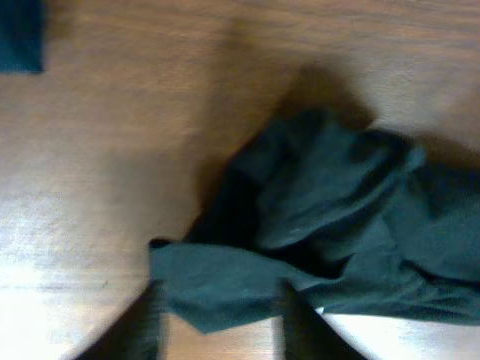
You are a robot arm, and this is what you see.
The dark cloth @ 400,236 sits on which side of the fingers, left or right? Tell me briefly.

Looks like right.

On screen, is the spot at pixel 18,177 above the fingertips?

Yes.

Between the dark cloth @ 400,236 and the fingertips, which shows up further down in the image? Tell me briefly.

The fingertips are further down in the image.

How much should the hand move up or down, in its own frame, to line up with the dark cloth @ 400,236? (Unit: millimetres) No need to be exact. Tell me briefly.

You'd move 26 millimetres down.

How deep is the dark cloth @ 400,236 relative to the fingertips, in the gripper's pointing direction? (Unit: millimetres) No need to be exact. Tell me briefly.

65 millimetres along the approach axis.

